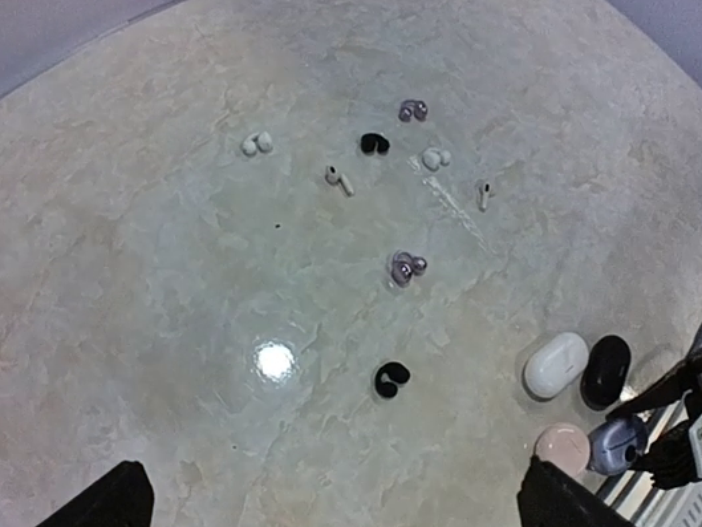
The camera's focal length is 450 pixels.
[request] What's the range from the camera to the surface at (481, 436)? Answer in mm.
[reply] It's about 328 mm away.
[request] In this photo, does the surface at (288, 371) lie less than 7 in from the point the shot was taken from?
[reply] No.
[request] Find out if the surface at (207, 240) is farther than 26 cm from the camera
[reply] Yes.
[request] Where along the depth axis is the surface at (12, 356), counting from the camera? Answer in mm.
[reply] Around 295 mm.
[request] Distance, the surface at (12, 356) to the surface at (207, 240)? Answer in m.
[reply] About 0.198 m.
